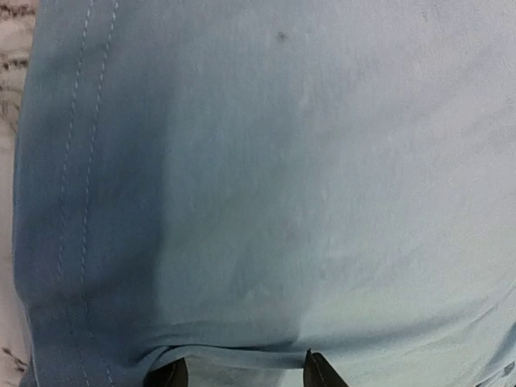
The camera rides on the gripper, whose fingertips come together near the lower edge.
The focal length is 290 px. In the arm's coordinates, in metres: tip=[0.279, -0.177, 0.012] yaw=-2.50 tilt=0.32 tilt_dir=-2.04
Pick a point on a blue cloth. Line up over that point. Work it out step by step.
Blue cloth: pixel (258, 183)
Going straight down, the gripper lands at: (241, 360)
Error right in the picture: about 0.007 m
Error up in the picture: about 0.062 m
Picture right, in the arm's axes = (cos(yaw), sin(yaw)) = (cos(-2.50), sin(-2.50)) = (-0.801, -0.598)
Picture up, in the arm's axes = (-sin(yaw), cos(yaw)) = (0.598, -0.801)
Move = error right * picture right + error up * picture up = 0.007 * (-0.801, -0.598) + 0.062 * (0.598, -0.801) = (0.031, -0.054) m
Target = tip + move = (0.279, -0.177) + (0.031, -0.054) = (0.310, -0.231) m
Length of the move = sqrt(0.031^2 + (-0.054)^2) = 0.062 m
Lined up before the move (within 0.02 m)? 0.062 >= 0.02, so no
